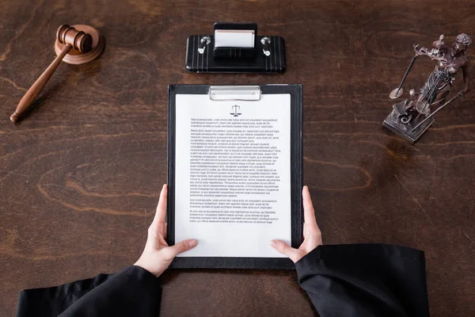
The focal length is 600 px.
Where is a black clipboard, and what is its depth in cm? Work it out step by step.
Position in the image: (293, 166)
Edges: (233, 268), (247, 85)
Span in the image = √((247 − 233)² + (268 − 85)²) = 184 px
Actual span ≈ 33.4 cm
Depth = focal length × actual span / span in the image = 600 × 33.4 / 184 = 108.9 cm
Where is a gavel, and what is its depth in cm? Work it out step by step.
Position in the image: (41, 82)
Edges: (11, 120), (81, 31)
Span in the image = √((81 − 11)² + (120 − 31)²) = 113 px
Actual span ≈ 22.2 cm
Depth = focal length × actual span / span in the image = 600 × 22.2 / 113 = 117.9 cm
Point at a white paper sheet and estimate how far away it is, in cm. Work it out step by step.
Position in the image: (232, 175)
Edges: (232, 101), (232, 256)
Span in the image = 256 − 101 = 155 px
Actual span ≈ 28.5 cm
Depth = focal length × actual span / span in the image = 600 × 28.5 / 155 = 110.3 cm
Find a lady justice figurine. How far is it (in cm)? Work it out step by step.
Position in the image: (431, 90)
Edges: (398, 134), (467, 35)
Span in the image = √((467 − 398)² + (134 − 35)²) = 121 px
Actual span ≈ 22.0 cm
Depth = focal length × actual span / span in the image = 600 × 22.0 / 121 = 109.1 cm
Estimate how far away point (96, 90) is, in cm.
120.8
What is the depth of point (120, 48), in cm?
123.9
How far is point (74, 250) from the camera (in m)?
1.11
